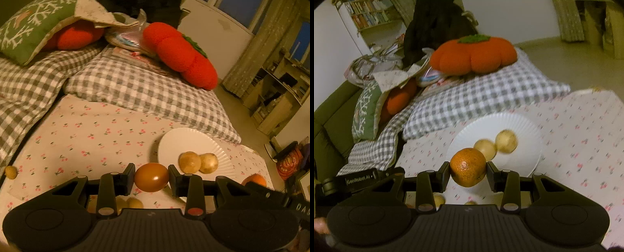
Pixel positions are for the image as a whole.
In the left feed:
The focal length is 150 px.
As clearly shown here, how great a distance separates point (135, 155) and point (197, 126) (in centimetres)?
23.6

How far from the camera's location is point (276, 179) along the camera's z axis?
111.1 cm

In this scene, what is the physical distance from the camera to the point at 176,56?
45.3 cm

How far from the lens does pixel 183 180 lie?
0.106m

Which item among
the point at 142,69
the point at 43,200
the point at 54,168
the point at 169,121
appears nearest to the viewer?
the point at 43,200

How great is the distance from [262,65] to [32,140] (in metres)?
2.656

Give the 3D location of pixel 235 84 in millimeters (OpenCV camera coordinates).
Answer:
(1259, -662, 2075)

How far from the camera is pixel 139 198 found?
10.15 inches

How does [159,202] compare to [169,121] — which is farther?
[169,121]

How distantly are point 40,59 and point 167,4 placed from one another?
96.0 cm

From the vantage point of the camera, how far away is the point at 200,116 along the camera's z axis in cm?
46.3

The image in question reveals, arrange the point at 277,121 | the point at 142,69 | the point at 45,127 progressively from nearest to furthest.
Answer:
the point at 45,127
the point at 142,69
the point at 277,121

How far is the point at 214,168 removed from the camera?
32.8cm

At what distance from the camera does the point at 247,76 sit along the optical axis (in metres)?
1.929

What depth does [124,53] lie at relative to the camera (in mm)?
501

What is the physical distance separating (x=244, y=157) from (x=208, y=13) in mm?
2165

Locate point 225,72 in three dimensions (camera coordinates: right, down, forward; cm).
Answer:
(117.0, -89.4, 222.4)

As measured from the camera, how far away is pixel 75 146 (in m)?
0.283

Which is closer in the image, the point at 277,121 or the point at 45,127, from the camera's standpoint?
the point at 45,127

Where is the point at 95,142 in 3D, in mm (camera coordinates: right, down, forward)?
(-129, 34, 310)

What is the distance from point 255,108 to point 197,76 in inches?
87.77

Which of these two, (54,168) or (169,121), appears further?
(169,121)

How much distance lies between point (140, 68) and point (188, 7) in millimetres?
1989
